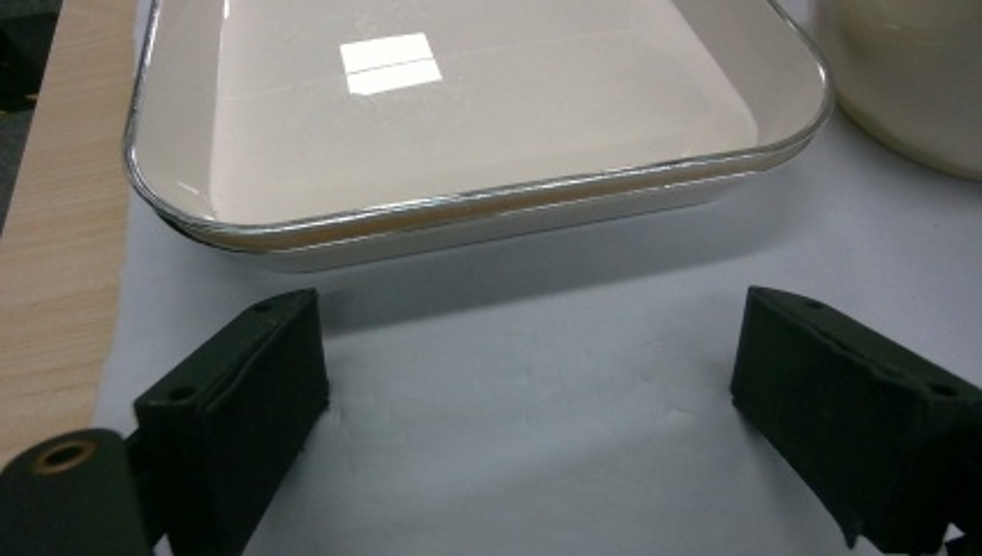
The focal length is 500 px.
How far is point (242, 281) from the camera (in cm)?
11.2
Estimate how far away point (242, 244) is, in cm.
8.7
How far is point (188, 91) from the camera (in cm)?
12.2
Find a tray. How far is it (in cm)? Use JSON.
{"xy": [355, 133], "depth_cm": 13.2}
